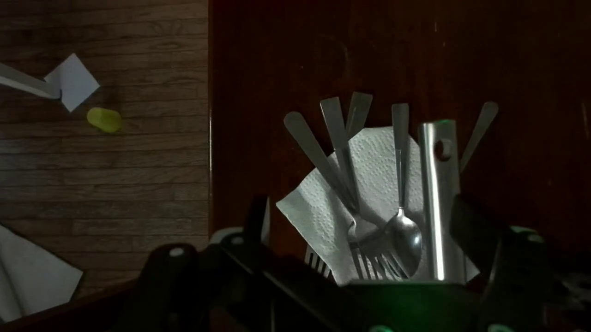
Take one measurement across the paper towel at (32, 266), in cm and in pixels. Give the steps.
Physical span ≈ 19.1 cm
Endpoints: (16, 296), (42, 249)
Apparent span = √((42 − 16)² + (296 − 249)²) = 54 px
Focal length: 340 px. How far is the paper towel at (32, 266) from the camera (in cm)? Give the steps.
Depth = focal length × physical span ÷ apparent span = 340 × 19.1 ÷ 54 = 120.3 cm
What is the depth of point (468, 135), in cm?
31.4
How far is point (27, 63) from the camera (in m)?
1.260
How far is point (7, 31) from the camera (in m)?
1.274
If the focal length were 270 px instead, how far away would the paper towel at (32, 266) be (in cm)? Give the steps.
Depth = focal length × physical span ÷ apparent span = 270 × 19.1 ÷ 54 = 95.5 cm
